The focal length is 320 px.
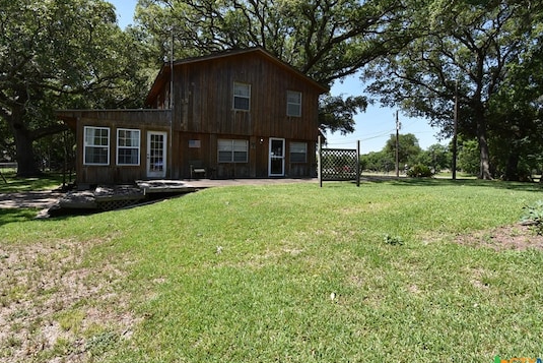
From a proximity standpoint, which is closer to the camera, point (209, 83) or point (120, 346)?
point (120, 346)

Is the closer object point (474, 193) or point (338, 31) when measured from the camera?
point (474, 193)

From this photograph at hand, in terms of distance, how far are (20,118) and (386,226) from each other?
26259mm

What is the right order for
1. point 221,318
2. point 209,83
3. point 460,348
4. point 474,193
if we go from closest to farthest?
point 460,348 < point 221,318 < point 474,193 < point 209,83

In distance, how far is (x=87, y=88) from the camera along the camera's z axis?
1959cm

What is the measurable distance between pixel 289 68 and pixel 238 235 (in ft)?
43.4

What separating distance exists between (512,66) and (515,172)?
28.3ft

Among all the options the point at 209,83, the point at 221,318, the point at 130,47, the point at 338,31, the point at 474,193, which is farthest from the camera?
the point at 338,31

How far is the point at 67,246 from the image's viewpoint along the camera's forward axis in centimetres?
580

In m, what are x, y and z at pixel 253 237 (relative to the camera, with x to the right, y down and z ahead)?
(-0.31, 0.91, 5.26)

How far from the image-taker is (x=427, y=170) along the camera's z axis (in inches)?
1118

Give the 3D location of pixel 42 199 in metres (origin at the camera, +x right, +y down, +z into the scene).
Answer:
(-8.60, 0.68, 11.43)

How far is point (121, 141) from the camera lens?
41.8ft

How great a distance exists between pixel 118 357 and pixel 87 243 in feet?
13.3

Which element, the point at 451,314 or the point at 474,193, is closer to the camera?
the point at 451,314

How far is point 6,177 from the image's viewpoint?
2112cm

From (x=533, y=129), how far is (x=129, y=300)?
93.6 ft

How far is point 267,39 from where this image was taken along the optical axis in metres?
24.1

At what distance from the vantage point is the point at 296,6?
1862 centimetres

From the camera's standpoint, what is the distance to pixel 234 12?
21587mm

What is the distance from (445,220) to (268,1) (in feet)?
67.5

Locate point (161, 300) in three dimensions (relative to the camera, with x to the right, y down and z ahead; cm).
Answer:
(-121, 130, 347)

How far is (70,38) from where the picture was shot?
14.3 meters
